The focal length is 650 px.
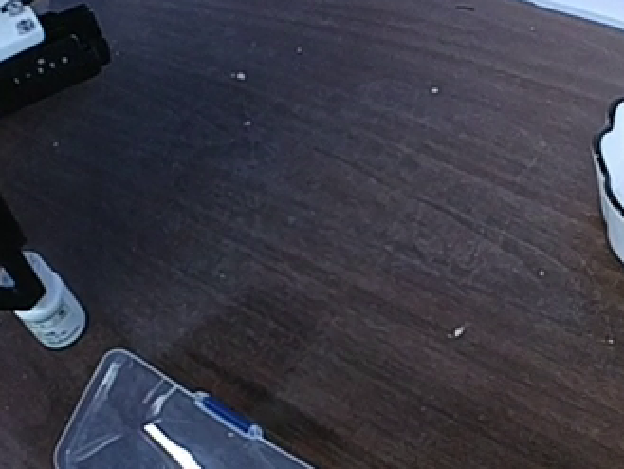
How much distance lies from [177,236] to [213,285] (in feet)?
0.145

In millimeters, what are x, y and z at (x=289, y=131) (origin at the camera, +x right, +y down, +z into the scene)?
(-14, -64, 402)

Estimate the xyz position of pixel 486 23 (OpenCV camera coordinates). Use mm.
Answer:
(131, -156, 452)

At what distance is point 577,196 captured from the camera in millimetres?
333

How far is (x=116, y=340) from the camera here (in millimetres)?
318

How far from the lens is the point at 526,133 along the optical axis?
0.369m

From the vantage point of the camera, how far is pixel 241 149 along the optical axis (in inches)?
15.64

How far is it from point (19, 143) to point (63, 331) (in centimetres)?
19.9

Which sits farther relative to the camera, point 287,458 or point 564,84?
point 564,84

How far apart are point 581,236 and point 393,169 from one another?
11.3 cm

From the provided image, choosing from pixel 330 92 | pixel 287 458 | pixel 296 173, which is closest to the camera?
pixel 287 458

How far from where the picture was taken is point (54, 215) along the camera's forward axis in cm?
38.6

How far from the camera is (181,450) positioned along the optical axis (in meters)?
0.249

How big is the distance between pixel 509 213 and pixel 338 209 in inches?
3.66

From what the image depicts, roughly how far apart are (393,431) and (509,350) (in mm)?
65

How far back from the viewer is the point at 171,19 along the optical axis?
20.68 inches

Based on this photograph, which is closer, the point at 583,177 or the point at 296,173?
the point at 583,177

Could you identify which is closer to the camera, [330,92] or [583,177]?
[583,177]

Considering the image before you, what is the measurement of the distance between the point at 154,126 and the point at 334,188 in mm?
145

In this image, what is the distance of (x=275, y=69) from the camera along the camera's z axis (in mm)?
449

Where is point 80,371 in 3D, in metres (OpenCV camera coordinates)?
(-0.117, 0.070, 0.308)

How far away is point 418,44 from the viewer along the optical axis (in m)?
0.445

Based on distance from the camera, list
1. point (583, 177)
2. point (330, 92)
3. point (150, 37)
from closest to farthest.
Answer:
1. point (583, 177)
2. point (330, 92)
3. point (150, 37)
